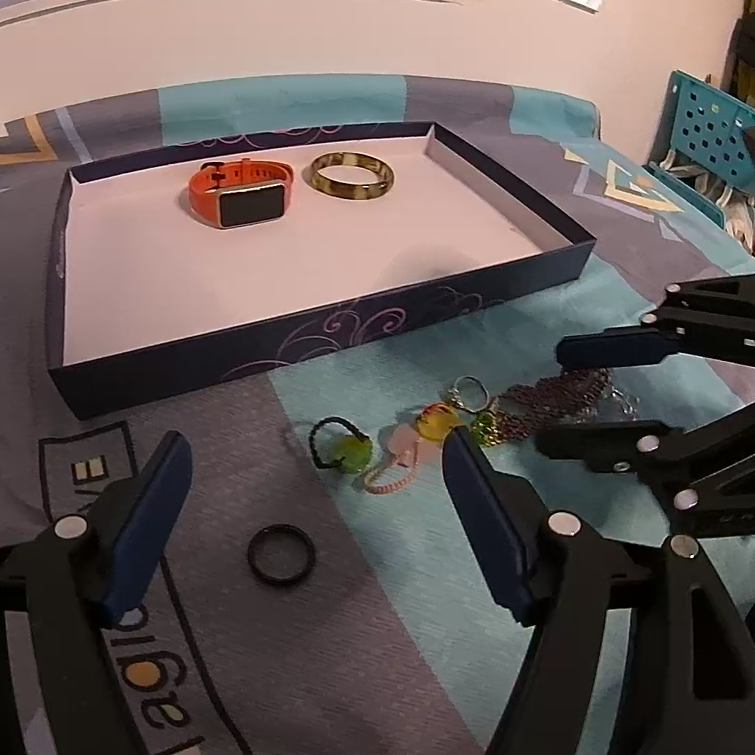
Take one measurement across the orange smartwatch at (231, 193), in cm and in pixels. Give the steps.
Physical size: about 6.3 cm
Opposite edges: (189, 198), (291, 187)
Size in pixels = sqrt((291 - 189)^2 + (198 - 187)^2) = 103 px
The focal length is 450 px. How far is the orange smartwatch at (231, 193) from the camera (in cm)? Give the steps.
Depth = focal length * physical size / size in pixels = 450 * 6.3 / 103 = 27.5 cm
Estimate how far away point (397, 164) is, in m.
0.351
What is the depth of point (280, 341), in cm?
18.0
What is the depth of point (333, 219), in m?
0.280
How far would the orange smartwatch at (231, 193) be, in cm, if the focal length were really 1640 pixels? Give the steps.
Depth = focal length * physical size / size in pixels = 1640 * 6.3 / 103 = 100.3 cm
